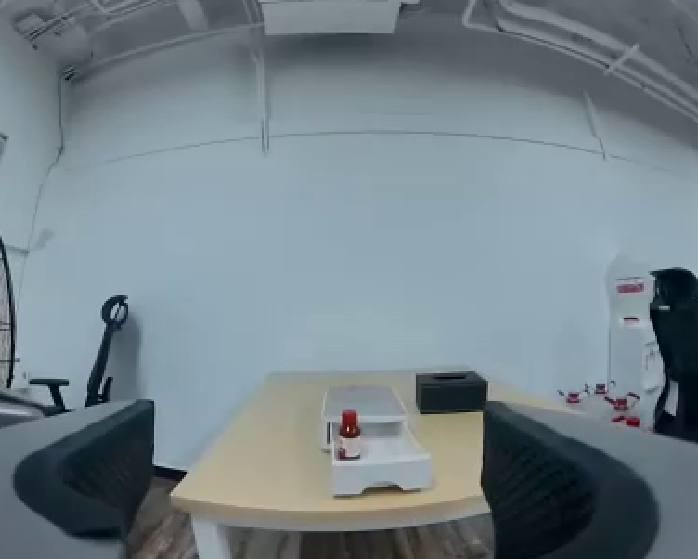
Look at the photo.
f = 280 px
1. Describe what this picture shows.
A wide-angle view past two dark gripper fingers shows a light wood table holding a white box with an open drawer, a small red-capped bottle in it and a black box, with chairs and a white dispenser near a pale wall.
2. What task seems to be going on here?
Probably putting a bottle into a drawer or taking it out.
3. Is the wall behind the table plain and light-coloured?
Yes, it is.
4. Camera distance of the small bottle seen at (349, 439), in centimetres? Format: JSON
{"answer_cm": 52}
